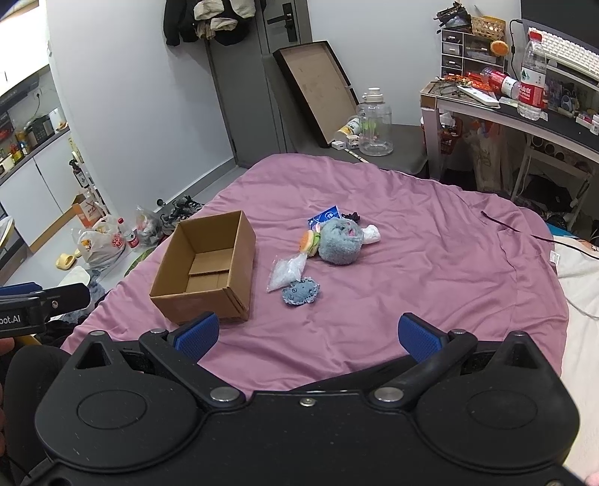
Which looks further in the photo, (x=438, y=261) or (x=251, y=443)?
(x=438, y=261)

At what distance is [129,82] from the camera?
43.71 inches

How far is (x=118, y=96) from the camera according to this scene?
3.599 ft

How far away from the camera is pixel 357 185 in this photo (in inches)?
28.42

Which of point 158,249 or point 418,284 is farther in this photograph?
point 158,249

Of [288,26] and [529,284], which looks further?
[288,26]

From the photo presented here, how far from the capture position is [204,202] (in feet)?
5.605

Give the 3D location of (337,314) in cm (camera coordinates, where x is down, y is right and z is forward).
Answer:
(11.1, 4.8, 44.3)

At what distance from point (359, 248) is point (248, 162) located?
1636 mm

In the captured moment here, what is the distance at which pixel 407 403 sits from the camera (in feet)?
0.174

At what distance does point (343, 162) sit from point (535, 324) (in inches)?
26.12

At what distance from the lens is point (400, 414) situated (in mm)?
49

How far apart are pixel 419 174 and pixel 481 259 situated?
420mm

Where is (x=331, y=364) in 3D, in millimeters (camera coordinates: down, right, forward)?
(167, 33, 369)

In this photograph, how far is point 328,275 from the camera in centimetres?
51.0

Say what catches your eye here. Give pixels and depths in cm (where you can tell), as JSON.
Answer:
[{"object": "purple bed cover", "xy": [431, 269], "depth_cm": 48.1}, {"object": "grey-blue plush", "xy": [341, 241], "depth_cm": 49.5}, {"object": "small blue knitted toy", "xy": [301, 292], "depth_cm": 47.5}, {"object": "small burger toy", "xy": [309, 241], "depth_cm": 54.0}, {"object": "blue packet", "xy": [324, 217]}]

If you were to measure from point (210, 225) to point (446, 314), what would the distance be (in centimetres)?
49.2

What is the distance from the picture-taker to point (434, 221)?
0.567m
